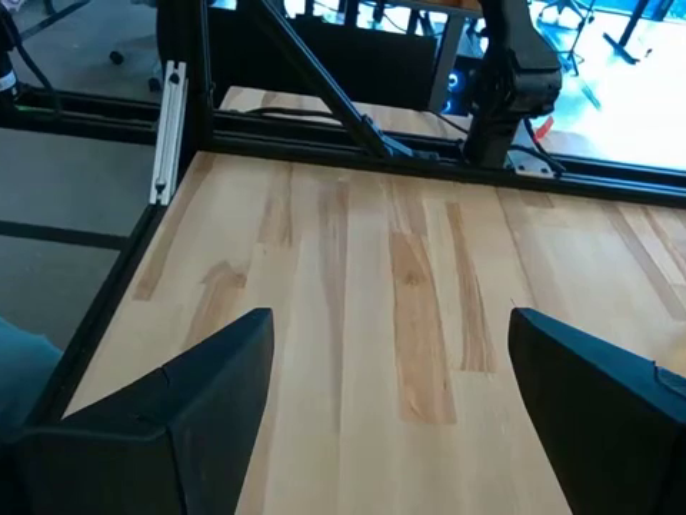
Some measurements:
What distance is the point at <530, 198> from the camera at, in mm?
Around 574 mm.

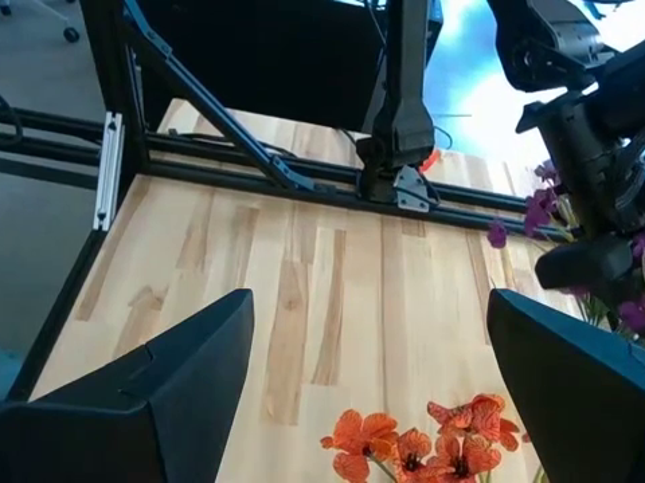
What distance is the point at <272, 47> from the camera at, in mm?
Around 1489 mm.

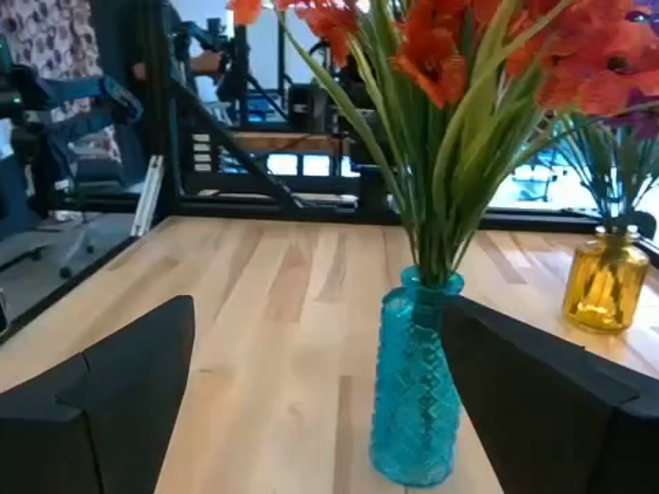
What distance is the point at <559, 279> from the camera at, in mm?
Around 576 mm.

